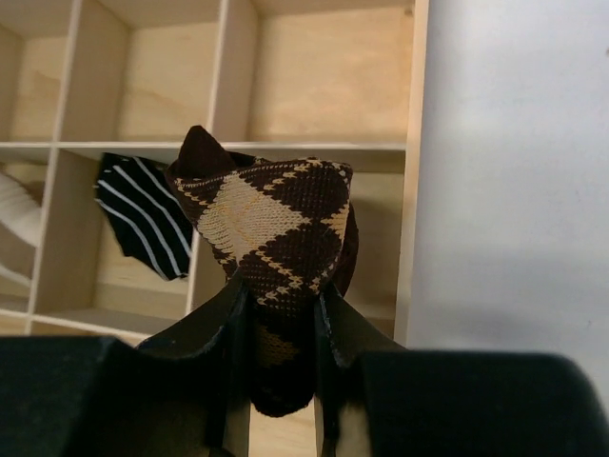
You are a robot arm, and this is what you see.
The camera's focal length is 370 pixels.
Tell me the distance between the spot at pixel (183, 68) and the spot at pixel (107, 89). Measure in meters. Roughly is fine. 0.06 meters
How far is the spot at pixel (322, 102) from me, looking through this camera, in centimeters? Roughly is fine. 24 centimeters
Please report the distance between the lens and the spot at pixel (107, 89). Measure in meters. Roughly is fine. 0.26 meters
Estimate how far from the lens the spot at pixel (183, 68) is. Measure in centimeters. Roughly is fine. 26 centimeters
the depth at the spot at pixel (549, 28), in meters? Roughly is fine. 0.21 meters
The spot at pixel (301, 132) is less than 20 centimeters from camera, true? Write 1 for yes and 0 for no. 0
